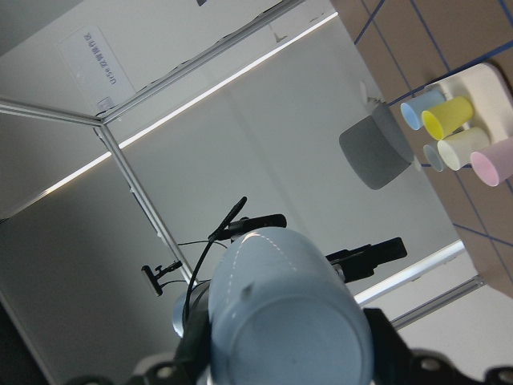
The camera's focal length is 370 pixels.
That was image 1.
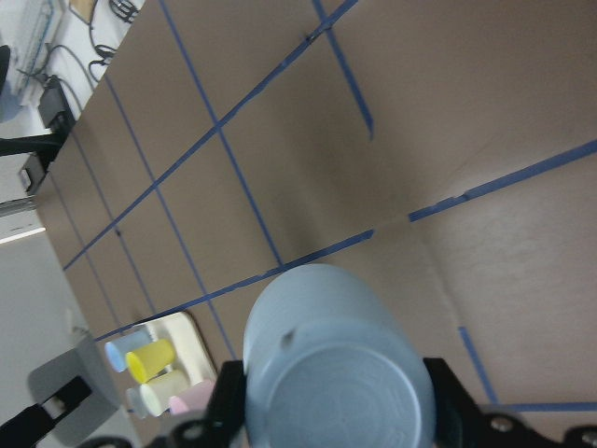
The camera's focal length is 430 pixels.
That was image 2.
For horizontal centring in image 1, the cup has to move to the left.
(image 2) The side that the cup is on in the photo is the left.
